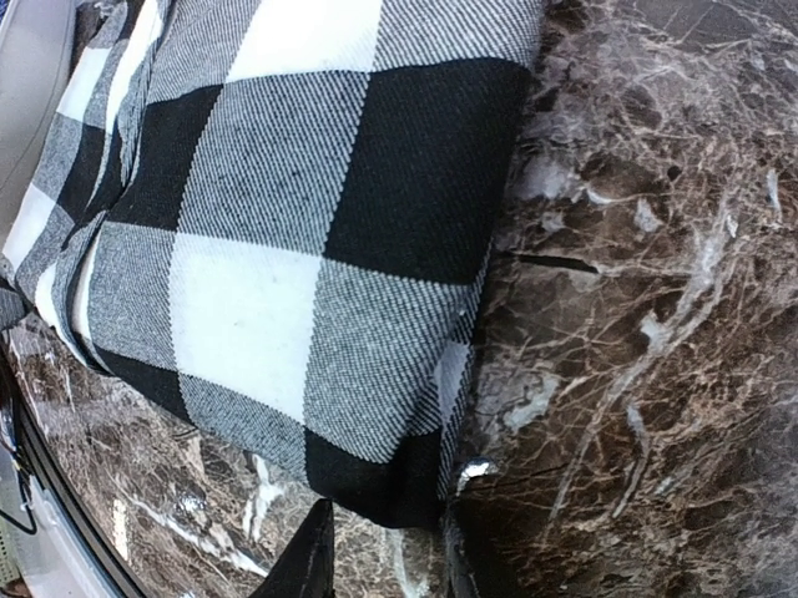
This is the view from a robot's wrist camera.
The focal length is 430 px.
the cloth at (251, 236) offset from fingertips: 3 cm to the left, 6 cm up, 2 cm forward.
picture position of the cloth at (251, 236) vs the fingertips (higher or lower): Higher.
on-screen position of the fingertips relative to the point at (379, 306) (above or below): Below.
